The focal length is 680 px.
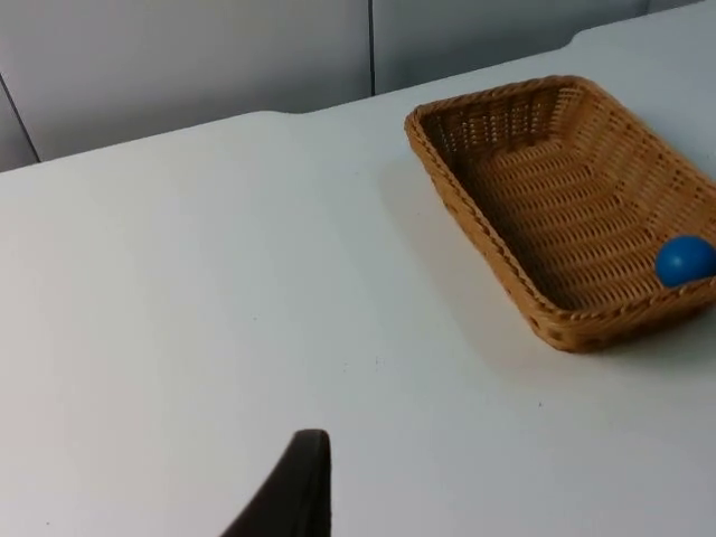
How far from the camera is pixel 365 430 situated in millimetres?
470

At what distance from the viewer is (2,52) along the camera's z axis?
2.186ft

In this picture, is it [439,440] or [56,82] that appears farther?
[56,82]

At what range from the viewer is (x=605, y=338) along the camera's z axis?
0.498 meters

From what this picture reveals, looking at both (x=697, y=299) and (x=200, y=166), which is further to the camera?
(x=200, y=166)

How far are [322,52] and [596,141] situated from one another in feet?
1.047

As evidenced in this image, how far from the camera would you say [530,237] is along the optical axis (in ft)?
1.950

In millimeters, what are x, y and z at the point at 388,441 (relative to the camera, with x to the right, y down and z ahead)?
(18, 108, 463)

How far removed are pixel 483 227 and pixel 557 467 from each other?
0.184 metres

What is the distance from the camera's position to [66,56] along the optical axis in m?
0.690

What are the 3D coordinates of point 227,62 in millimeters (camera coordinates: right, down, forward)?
(-146, -237, 749)

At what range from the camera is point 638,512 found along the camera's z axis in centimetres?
42.1

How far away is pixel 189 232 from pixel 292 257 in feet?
0.344

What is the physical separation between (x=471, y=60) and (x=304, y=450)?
79.1 centimetres

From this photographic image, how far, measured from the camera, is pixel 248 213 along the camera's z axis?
0.645 meters

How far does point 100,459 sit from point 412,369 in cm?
22.3

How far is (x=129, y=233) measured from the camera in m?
0.632

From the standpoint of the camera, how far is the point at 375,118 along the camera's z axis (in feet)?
2.479

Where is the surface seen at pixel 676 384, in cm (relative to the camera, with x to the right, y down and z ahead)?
(22.1, 7.3, 48.6)

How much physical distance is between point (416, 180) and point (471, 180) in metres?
0.053

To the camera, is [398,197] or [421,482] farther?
[398,197]
